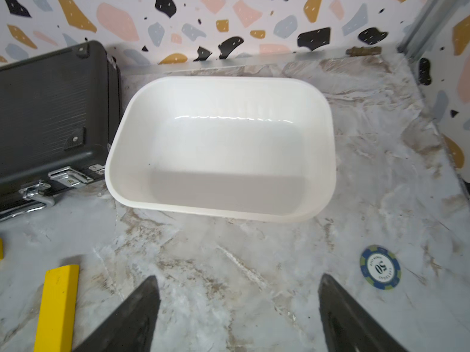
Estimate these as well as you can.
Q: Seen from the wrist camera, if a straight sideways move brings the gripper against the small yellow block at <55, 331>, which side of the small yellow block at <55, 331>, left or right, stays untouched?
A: left
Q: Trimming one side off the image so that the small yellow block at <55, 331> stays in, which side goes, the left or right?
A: right
